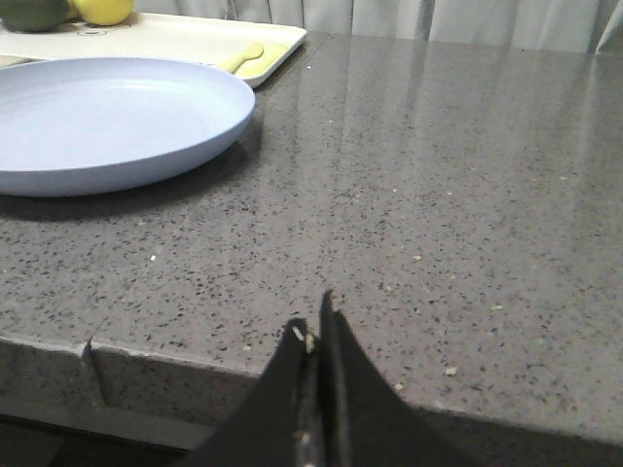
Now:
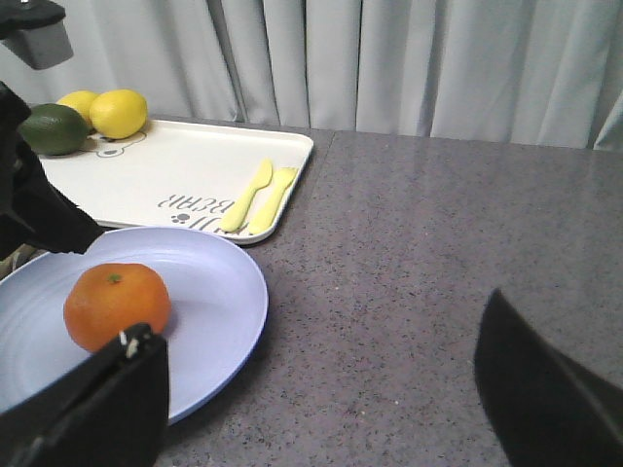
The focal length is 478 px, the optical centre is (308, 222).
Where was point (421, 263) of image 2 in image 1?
[420, 111]
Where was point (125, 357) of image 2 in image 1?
on the gripper
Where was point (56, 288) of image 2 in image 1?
[22, 100]
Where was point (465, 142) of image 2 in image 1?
[464, 47]
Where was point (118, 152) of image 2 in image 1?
[100, 33]
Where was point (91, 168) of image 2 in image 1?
[69, 39]
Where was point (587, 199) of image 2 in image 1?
[590, 83]
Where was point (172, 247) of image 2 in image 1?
[152, 80]
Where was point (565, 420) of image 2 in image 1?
on the gripper
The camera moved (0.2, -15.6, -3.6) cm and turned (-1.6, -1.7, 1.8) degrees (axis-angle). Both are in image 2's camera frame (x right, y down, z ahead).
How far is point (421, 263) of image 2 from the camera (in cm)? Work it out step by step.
Match in image 1: (420, 111)
Lens distortion: small
Without the rotation = (420, 111) rotated by (1.6, 1.7, -1.8) degrees = (432, 92)
Shift in y = 92 - 263 = -171 px
Pixels from centre = 92 - 222 = -130 px
Depth = (focal length · move down - pixels from centre · move ahead) / shift = (478 · (-15.6) - (-130) · (-3.6)) / (-171) = (-7456.8 - 468) / (-171) = -7924.8 / (-171) = 46.3 cm
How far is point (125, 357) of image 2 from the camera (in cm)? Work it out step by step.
Match in image 1: it moves with the camera, so can't triangulate
Depth ≈ 9.6 cm
